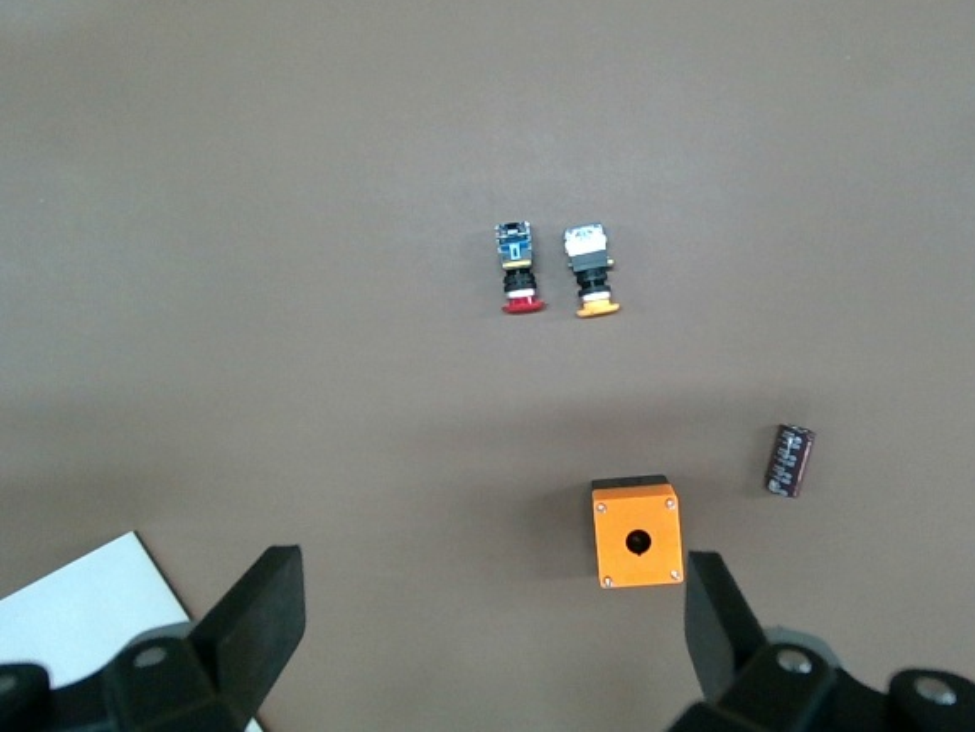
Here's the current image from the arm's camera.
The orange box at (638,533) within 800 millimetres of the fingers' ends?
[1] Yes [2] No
[1]
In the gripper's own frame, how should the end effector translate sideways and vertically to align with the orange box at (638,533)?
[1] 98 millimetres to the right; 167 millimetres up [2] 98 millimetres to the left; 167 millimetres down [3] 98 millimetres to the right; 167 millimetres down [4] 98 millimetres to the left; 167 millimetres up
[3]
